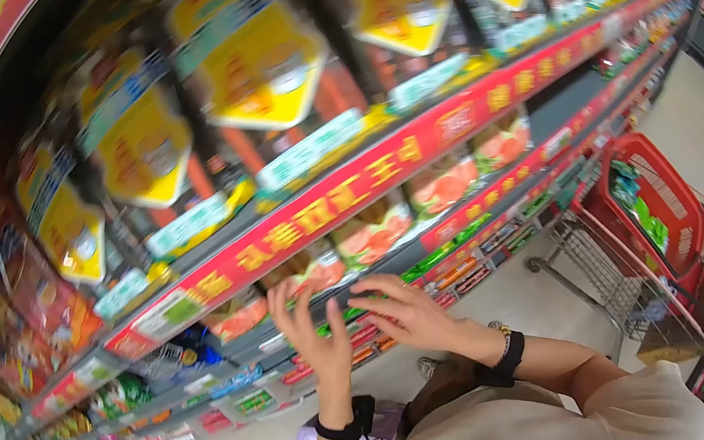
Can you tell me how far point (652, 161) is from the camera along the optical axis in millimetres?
585

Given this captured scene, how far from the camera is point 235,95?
17.7 centimetres

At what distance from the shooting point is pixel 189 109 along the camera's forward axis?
180 mm

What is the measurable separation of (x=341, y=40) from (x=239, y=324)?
0.40 metres

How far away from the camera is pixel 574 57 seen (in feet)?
0.82

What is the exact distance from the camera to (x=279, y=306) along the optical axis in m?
0.38

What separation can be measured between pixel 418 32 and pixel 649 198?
104.5 centimetres

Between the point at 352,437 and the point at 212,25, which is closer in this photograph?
the point at 212,25

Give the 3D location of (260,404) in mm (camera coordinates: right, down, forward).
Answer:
(-310, 607, 838)

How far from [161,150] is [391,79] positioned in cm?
17.8

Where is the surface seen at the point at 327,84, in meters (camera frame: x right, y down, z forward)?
(-0.018, -0.094, 0.197)

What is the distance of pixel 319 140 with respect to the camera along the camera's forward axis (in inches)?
8.23

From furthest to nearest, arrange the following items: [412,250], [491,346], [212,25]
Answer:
[412,250] > [491,346] > [212,25]

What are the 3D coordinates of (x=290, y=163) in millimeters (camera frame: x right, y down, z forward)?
(-44, -39, 210)

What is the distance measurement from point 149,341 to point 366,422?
0.34 meters

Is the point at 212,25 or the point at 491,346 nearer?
the point at 212,25

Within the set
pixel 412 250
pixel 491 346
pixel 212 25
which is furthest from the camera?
pixel 412 250

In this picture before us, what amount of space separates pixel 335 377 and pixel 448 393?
0.714 ft

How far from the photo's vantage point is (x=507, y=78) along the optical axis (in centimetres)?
23.4

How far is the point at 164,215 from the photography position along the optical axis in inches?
8.10

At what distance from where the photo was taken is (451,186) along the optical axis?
0.43 meters

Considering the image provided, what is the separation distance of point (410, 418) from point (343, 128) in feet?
1.64
